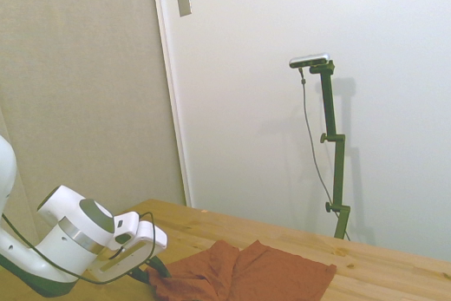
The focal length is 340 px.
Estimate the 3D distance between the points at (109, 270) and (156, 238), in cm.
15.0
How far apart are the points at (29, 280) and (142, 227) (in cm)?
23.7
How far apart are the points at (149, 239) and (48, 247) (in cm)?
20.6
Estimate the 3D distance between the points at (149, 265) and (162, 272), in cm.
4.0
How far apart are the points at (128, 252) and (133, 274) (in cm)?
7.8
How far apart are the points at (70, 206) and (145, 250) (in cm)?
20.1
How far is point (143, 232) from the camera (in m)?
0.724
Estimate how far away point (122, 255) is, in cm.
76.2
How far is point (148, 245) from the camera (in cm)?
74.3
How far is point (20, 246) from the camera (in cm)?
56.2
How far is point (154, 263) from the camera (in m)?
0.785
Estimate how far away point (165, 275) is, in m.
0.808
